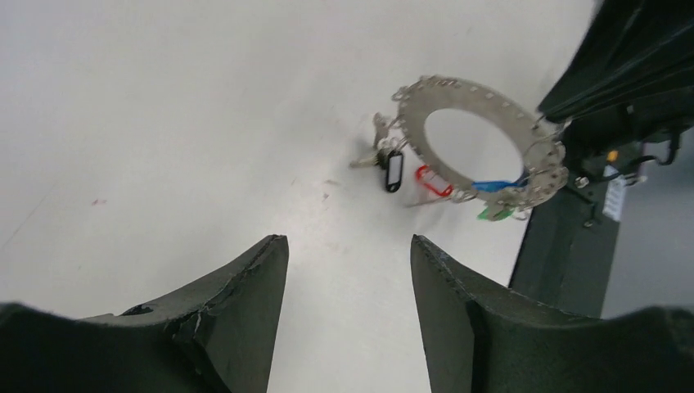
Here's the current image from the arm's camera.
Which is closer to where the photo was taken from, pixel [516, 228] or pixel [75, 70]?
Answer:
pixel [75, 70]
dist pixel [208, 207] to pixel [322, 260]?
Answer:
12.1 cm
Find the real distance, not the image one, between pixel [177, 217] and pixel [75, 70].
Answer:
17.0 cm
